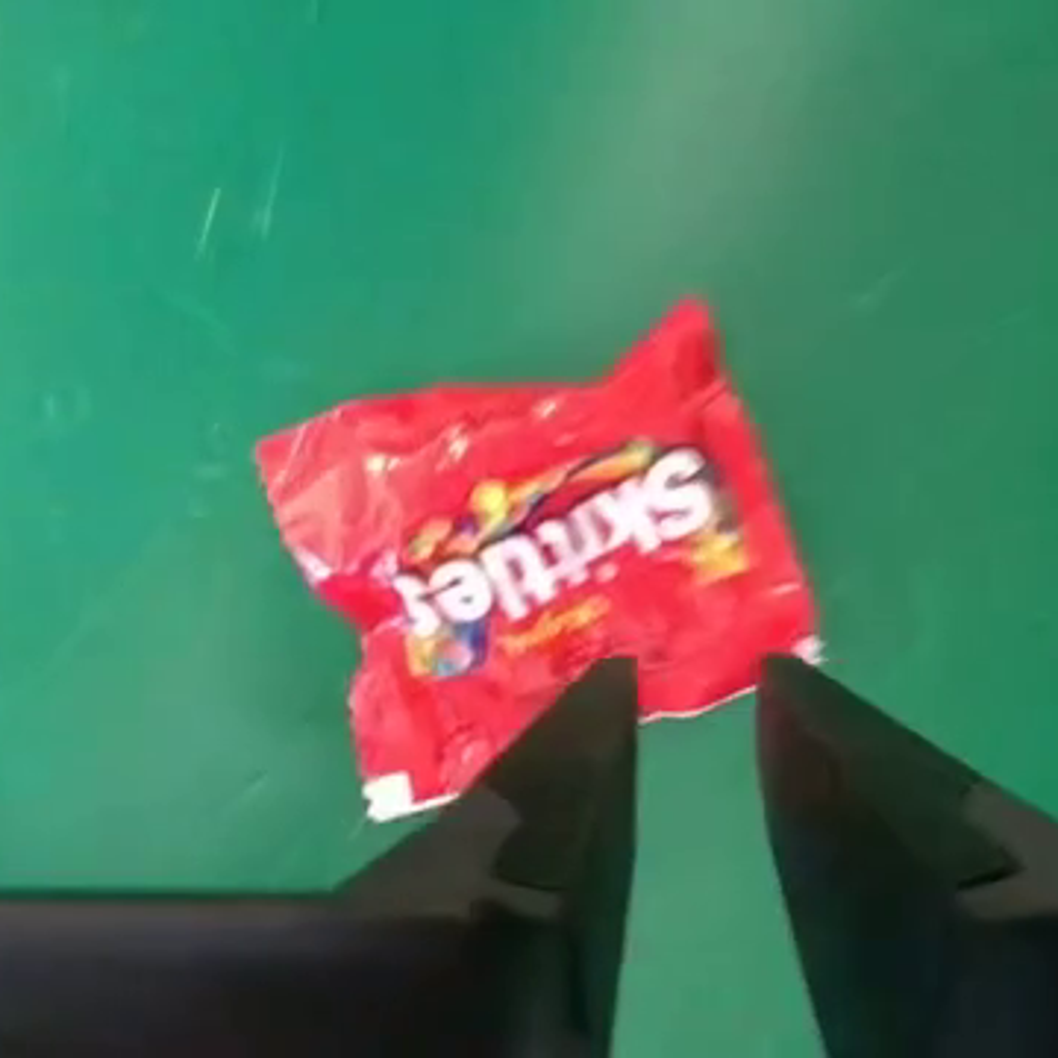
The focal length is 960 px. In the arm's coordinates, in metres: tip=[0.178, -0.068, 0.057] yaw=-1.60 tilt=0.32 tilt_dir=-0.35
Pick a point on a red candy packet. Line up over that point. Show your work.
Red candy packet: pixel (533, 527)
Spot straight below the gripper: (643, 631)
Error right in the picture ~ -0.020 m
Error up in the picture ~ 0.019 m
Picture right, in the arm's axes = (cos(yaw), sin(yaw)) = (cos(-1.60), sin(-1.60)) = (-0.029, -1.000)
Picture up, in the arm's axes = (-sin(yaw), cos(yaw)) = (1.000, -0.029)
Move = error right * picture right + error up * picture up = -0.020 * (-0.029, -1.000) + 0.019 * (1.000, -0.029) = (0.020, 0.019) m
Target = tip + move = (0.178, -0.068) + (0.020, 0.019) = (0.198, -0.049) m
Length of the move = sqrt(0.020**2 + 0.019**2) = 0.028 m
Lined up to begin with (within 0.02 m)? 0.028 >= 0.02, so no
